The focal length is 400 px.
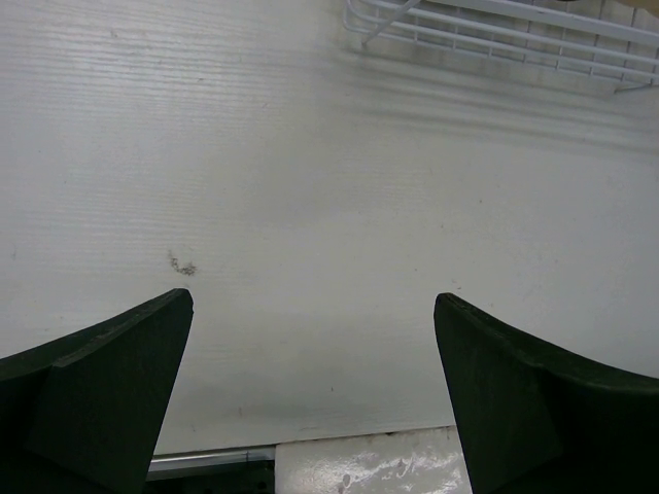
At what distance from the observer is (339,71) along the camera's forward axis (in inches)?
11.46

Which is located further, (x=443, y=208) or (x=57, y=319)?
(x=443, y=208)

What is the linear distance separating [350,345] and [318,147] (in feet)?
0.505

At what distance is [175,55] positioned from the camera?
0.266 m

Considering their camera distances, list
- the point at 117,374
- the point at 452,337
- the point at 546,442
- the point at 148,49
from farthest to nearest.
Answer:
the point at 148,49 → the point at 452,337 → the point at 117,374 → the point at 546,442

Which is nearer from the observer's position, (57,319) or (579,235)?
(57,319)

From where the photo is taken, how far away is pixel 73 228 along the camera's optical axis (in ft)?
0.871

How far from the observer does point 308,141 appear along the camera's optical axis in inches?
11.52

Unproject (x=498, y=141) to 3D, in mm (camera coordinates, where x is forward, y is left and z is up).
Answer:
(326, -141, 91)

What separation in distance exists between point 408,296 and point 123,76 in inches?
10.15

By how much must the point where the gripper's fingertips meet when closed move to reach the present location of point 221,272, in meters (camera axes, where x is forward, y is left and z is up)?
(0.141, 0.069, 0.003)

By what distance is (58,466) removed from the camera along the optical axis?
3.05 inches

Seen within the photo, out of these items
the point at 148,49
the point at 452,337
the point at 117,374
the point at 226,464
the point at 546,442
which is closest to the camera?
the point at 546,442

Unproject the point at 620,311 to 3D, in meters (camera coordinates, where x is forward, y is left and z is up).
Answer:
(0.373, -0.277, -0.055)

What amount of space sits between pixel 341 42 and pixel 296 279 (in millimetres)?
176

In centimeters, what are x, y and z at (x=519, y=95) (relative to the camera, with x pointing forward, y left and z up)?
(32.5, -15.8, 12.8)

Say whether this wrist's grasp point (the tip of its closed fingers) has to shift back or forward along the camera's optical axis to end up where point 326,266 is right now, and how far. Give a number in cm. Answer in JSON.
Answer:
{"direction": "forward", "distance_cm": 15.7}

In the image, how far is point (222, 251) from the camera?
11.37 inches

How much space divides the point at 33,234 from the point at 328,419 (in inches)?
9.87

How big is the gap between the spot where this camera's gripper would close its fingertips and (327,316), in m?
0.166

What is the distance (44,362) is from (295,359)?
24.0 centimetres

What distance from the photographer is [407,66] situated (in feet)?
0.990

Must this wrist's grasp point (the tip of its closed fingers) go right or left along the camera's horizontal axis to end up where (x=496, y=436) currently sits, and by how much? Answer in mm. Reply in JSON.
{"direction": "right", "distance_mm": 46}

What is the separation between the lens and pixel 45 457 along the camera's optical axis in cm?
7.4

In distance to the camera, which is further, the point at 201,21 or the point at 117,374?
the point at 201,21

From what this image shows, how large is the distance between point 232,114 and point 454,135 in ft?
0.561

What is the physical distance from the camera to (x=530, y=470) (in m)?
0.079
